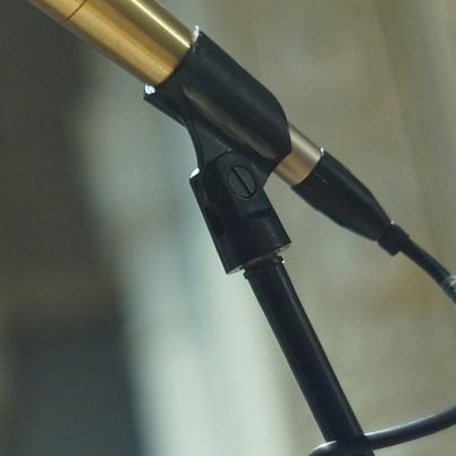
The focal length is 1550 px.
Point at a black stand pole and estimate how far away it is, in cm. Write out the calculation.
Position in the image: (303, 351)
Edges: (260, 264), (346, 439)
Size in pixels = √((346 − 260)² + (439 − 264)²) = 195 px
Real size ≈ 6.8 cm
Distance from the camera = focal length × real size / size in pixels = 1550 × 6.8 / 195 = 54.1 cm
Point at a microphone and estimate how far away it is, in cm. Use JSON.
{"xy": [117, 18], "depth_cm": 52.7}
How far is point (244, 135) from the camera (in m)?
0.550
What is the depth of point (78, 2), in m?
0.524
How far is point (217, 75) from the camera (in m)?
0.543
